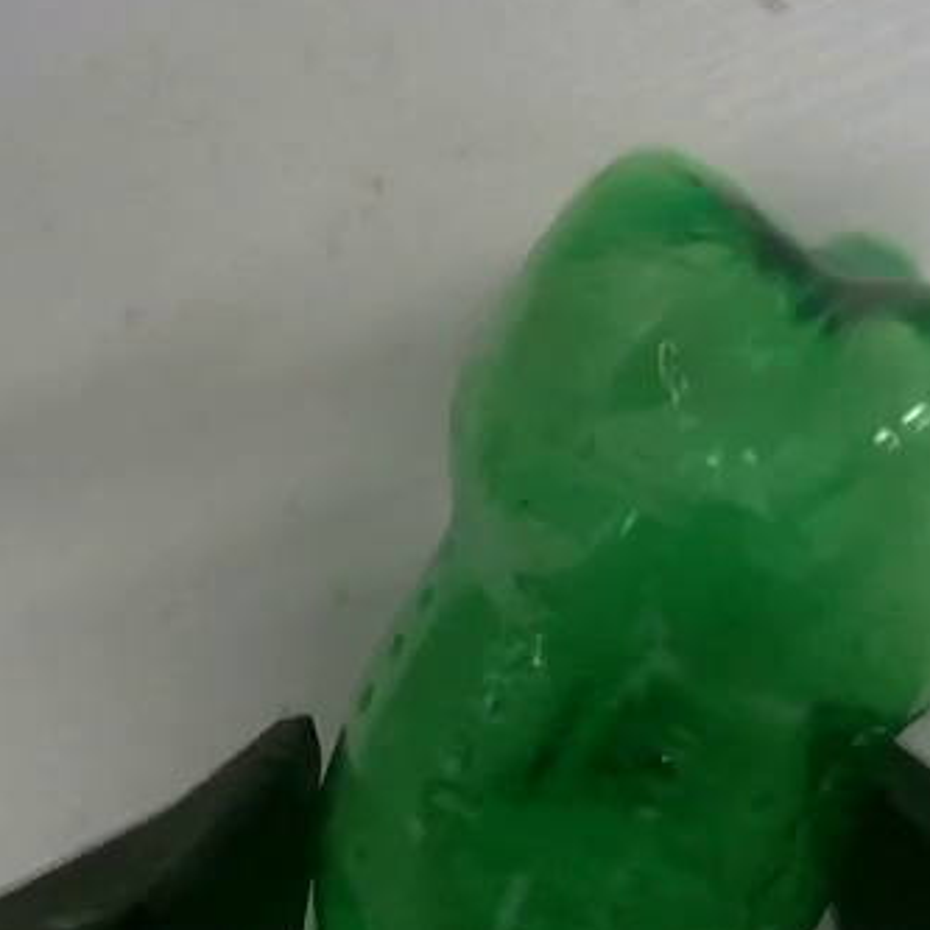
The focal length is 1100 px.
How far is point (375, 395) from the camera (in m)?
0.16
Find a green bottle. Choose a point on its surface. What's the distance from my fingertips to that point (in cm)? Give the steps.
Where the fingertips would meet: at (571, 747), depth ≈ 14.9 cm
Green bottle: at (769, 476), depth ≈ 9.9 cm
Forward = object depth - fingertip depth = 9.9 - 14.9 = -5.0 cm
Right of the fingertips ≈ 1.8 cm
Down from the fingertips ≈ -3.2 cm
Straight-line distance = sqrt(forward^2 + right^2 + down^2) = sqrt((-5.0)^2 + 1.8^2 + (-3.2)^2) = 6.2 cm
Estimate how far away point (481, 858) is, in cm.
10.9
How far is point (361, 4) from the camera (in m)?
0.15
